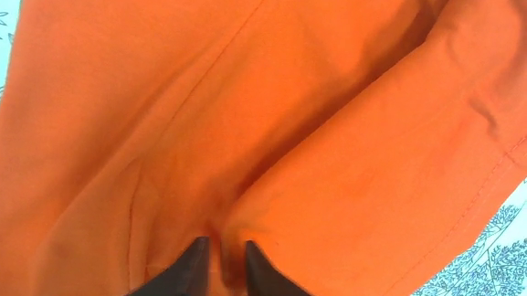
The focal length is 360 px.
1. If we only count the gripper's forward direction, how far is the orange-red fabric near (335, 123) from the fingertips?
A. 9 mm
B. 18 mm
C. 38 mm
C
2. Please check if the fingers are aligned to the orange-red fabric near (335, 123) within 20 mm.
A. Yes
B. No
B
